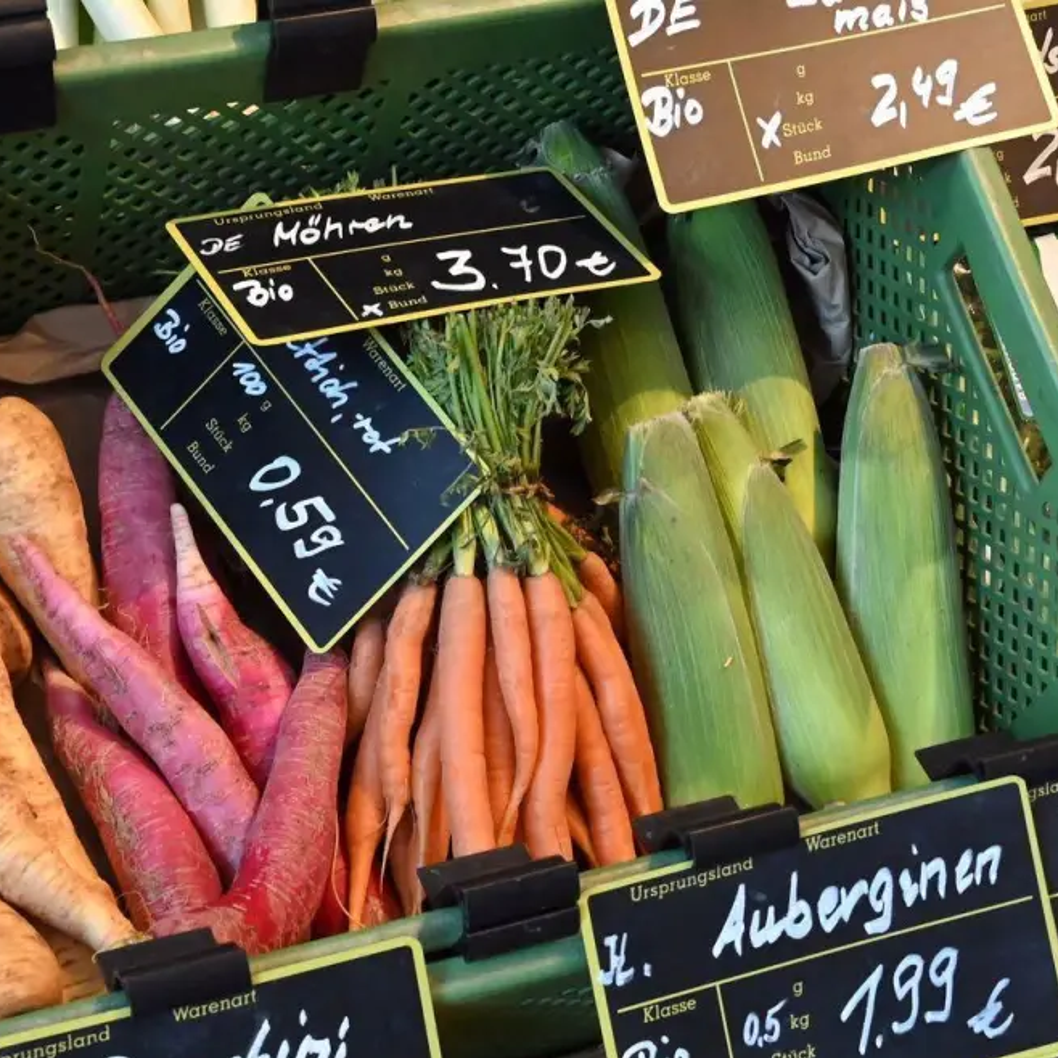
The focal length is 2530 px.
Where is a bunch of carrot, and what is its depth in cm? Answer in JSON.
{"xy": [497, 645], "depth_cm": 97.7}
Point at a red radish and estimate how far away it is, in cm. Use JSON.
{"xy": [150, 709], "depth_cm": 97.2}
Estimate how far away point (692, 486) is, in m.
1.01
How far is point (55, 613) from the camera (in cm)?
99.2
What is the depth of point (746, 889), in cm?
83.8
